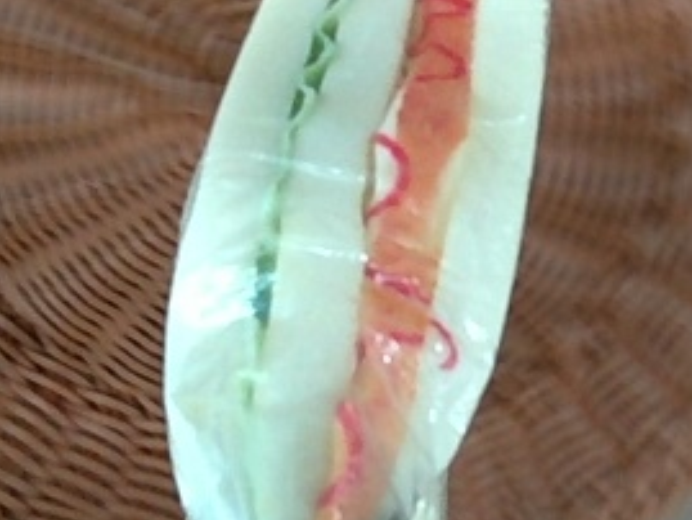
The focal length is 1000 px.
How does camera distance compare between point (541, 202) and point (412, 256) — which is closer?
point (412, 256)

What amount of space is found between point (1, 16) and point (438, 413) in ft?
0.662

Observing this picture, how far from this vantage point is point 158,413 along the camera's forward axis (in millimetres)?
318

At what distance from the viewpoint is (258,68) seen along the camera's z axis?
0.151 meters

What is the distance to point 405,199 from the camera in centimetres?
14.2

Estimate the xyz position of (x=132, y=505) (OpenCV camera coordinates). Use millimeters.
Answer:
(-63, 72, 306)

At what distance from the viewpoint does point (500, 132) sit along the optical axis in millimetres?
146

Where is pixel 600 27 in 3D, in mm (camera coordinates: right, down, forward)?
(70, -64, 266)

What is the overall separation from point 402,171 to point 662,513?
165 mm

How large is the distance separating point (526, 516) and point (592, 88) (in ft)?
0.397

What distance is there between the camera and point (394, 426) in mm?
134

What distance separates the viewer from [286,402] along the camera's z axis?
0.132 m

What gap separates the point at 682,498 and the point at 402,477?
159mm

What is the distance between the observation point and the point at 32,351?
0.314m

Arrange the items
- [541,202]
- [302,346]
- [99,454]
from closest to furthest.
1. [302,346]
2. [541,202]
3. [99,454]

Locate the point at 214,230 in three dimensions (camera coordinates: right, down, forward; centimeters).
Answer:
(-1.8, -0.4, 14.1)

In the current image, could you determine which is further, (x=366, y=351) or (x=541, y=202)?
(x=541, y=202)

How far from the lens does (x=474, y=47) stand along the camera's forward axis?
150 millimetres

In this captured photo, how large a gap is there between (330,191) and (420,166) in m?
0.014

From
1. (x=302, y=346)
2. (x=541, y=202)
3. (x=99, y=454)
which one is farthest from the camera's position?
(x=99, y=454)

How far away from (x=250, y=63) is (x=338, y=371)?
0.164 ft

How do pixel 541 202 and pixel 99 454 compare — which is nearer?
pixel 541 202

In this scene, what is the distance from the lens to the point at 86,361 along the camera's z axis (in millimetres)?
315
